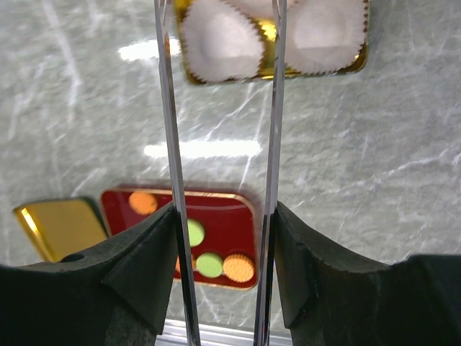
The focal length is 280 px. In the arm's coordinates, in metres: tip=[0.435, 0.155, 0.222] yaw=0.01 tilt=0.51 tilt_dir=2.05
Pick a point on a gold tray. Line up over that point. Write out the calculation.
Gold tray: pixel (266, 27)
Where the gripper would land: (276, 118)
Gap right in the image ≈ -0.010 m
Gap up in the image ≈ 0.092 m
Image right, in the arm's axes = (cos(yaw), sin(yaw)) = (cos(0.01), sin(0.01)) = (1.000, 0.010)
Image up, in the arm's axes = (-sin(yaw), cos(yaw)) = (-0.010, 1.000)
Move = gap right * image right + gap up * image up = -0.010 * (1.000, 0.010) + 0.092 * (-0.010, 1.000) = (-0.011, 0.092) m
New position = tip + move = (0.435, 0.155) + (-0.011, 0.092) = (0.424, 0.247) m
Length of the move = sqrt((-0.011)^2 + 0.092^2) = 0.093 m
Already lined up (within 0.02 m)? 0.093 >= 0.02, so no
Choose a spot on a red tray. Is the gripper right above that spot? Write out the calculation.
Red tray: pixel (225, 214)
Where the gripper would land: (276, 118)
Gap right in the image ≈ -0.064 m
Gap up in the image ≈ -0.142 m
Image right, in the arm's axes = (cos(yaw), sin(yaw)) = (cos(0.01), sin(0.01)) = (1.000, 0.010)
Image up, in the arm's axes = (-sin(yaw), cos(yaw)) = (-0.010, 1.000)
Move = gap right * image right + gap up * image up = -0.064 * (1.000, 0.010) + (-0.142) * (-0.010, 1.000) = (-0.063, -0.143) m
New position = tip + move = (0.435, 0.155) + (-0.063, -0.143) = (0.372, 0.012) m
Length of the move = sqrt((-0.063)^2 + (-0.143)^2) = 0.156 m
Lined up (within 0.02 m)? 0.156 >= 0.02, so no
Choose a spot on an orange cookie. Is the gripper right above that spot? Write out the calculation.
Orange cookie: pixel (238, 266)
Where the gripper would land: (276, 118)
Gap right in the image ≈ -0.044 m
Gap up in the image ≈ -0.226 m
Image right, in the arm's axes = (cos(yaw), sin(yaw)) = (cos(0.01), sin(0.01)) = (1.000, 0.010)
Image up, in the arm's axes = (-sin(yaw), cos(yaw)) = (-0.010, 1.000)
Move = gap right * image right + gap up * image up = -0.044 * (1.000, 0.010) + (-0.226) * (-0.010, 1.000) = (-0.042, -0.226) m
New position = tip + move = (0.435, 0.155) + (-0.042, -0.226) = (0.393, -0.071) m
Length of the move = sqrt((-0.042)^2 + (-0.226)^2) = 0.230 m
Lined up (within 0.02 m)? 0.230 >= 0.02, so no
